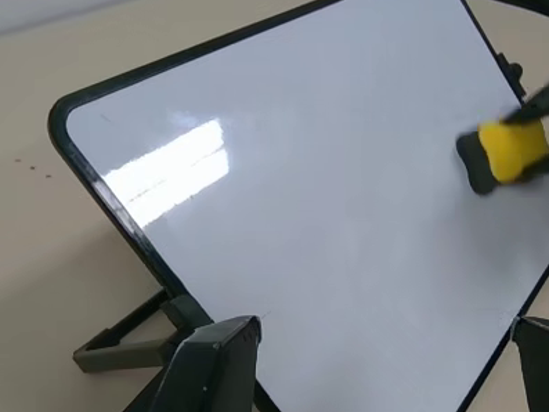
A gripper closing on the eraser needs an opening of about thirty-four millimetres.
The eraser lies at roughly two hundred ninety-nine millimetres from the camera.
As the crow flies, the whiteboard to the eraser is one hundred thirty-four millimetres.
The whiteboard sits two hundred twenty-eight millimetres from the camera.
